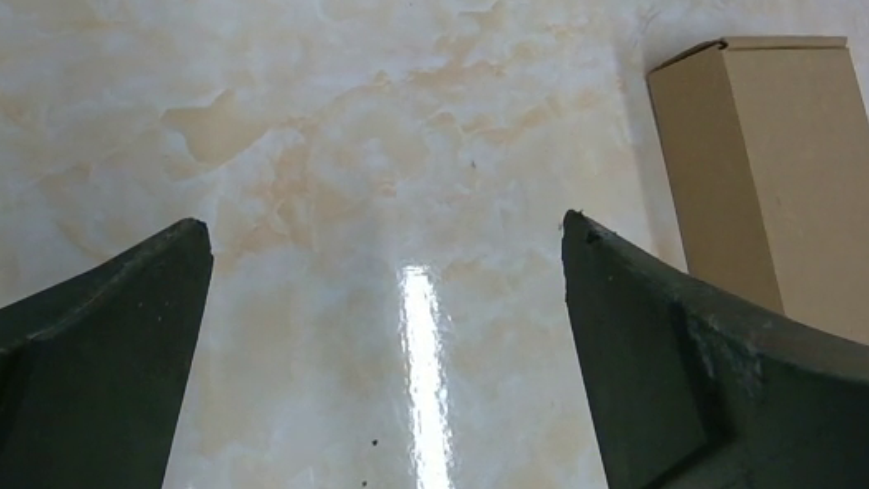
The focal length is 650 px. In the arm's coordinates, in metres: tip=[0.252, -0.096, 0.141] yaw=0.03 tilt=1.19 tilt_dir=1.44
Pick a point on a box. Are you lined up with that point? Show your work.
Box: pixel (778, 189)
Spot straight below the gripper: (277, 279)
Offset right in the image ≈ 0.222 m
Offset up in the image ≈ 0.043 m
Image right, in the arm's axes = (cos(yaw), sin(yaw)) = (cos(0.03), sin(0.03)) = (1.000, 0.030)
Image up, in the arm's axes = (-sin(yaw), cos(yaw)) = (-0.030, 1.000)
Move = offset right · image right + offset up · image up = 0.222 · (1.000, 0.030) + 0.043 · (-0.030, 1.000) = (0.221, 0.050) m
Goal = tip + move = (0.252, -0.096) + (0.221, 0.050) = (0.473, -0.046) m
Length of the move = √(0.221² + 0.050²) = 0.227 m
Lined up (within 0.02 m)? 0.227 ≥ 0.02, so no
